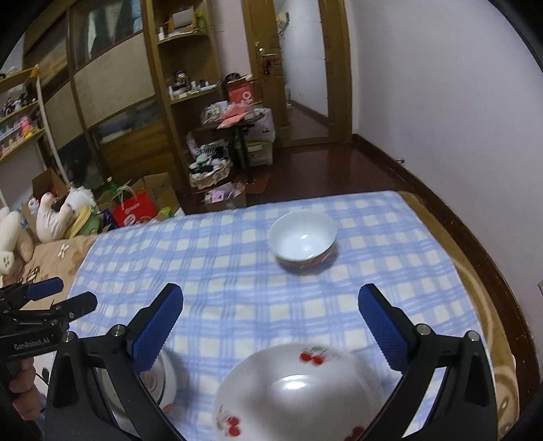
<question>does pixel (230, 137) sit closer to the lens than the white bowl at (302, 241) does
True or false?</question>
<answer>False.</answer>
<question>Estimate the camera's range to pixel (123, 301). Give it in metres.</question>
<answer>0.323m.</answer>
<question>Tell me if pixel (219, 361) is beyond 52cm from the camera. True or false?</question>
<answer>False.</answer>
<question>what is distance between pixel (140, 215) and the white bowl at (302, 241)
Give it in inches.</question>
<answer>39.0in.</answer>
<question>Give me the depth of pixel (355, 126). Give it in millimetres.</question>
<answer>1841mm.</answer>
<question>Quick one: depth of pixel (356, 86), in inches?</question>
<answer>61.2in.</answer>
